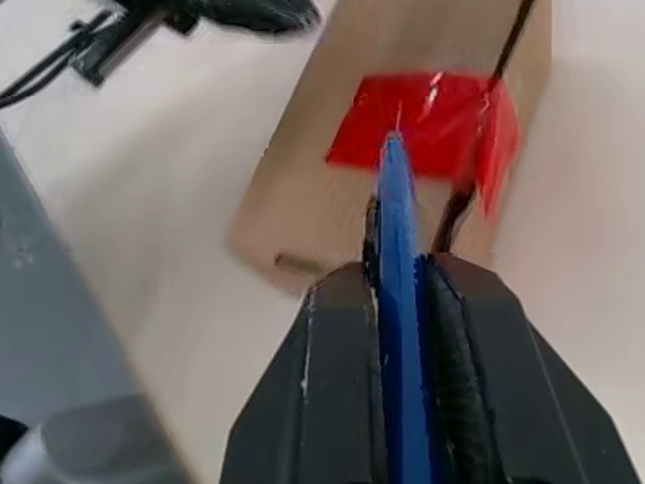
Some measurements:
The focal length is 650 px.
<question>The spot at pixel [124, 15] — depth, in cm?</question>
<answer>26.1</answer>
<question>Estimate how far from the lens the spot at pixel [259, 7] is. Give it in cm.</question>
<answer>22.9</answer>
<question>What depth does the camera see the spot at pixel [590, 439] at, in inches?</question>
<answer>2.4</answer>
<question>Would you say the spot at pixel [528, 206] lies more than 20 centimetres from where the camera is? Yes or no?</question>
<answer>Yes</answer>
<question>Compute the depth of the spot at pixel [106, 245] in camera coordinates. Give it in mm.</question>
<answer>382</answer>
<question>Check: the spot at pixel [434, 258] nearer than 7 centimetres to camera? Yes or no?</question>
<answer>No</answer>
